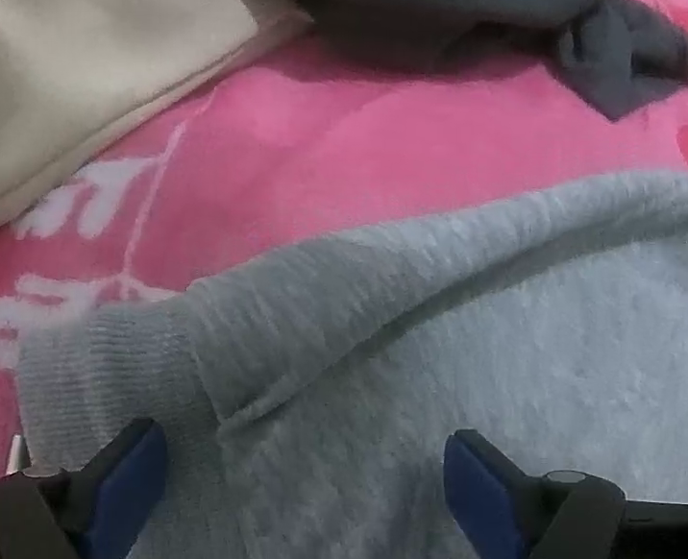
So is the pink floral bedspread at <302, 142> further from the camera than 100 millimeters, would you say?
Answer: Yes
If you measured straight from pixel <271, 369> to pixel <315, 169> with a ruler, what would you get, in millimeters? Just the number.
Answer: 117
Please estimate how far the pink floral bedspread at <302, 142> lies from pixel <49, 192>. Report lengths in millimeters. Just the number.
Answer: 92
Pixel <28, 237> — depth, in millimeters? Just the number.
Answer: 201
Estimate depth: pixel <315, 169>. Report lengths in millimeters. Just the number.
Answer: 250
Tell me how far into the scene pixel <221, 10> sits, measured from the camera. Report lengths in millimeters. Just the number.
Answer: 252
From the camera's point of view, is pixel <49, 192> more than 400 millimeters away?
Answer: No
